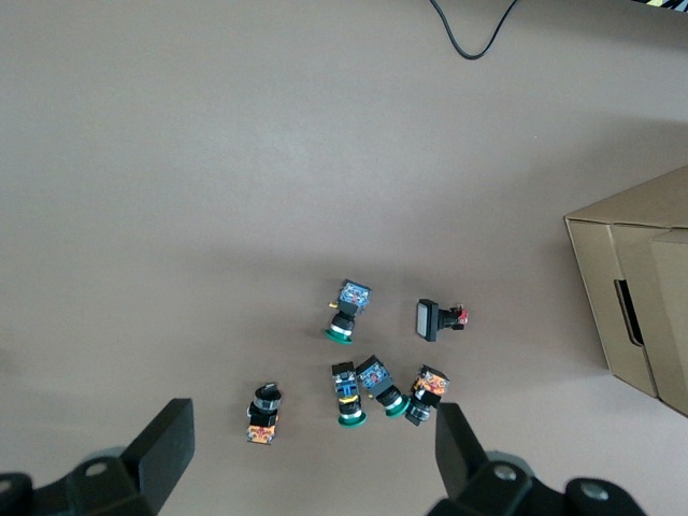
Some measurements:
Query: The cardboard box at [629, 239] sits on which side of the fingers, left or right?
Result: Right, as far as I can tell.
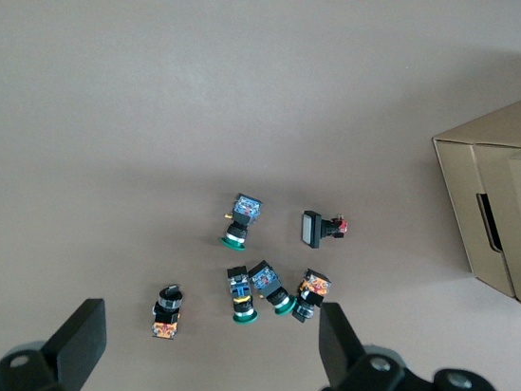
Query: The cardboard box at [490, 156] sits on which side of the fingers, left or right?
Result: Right, as far as I can tell.
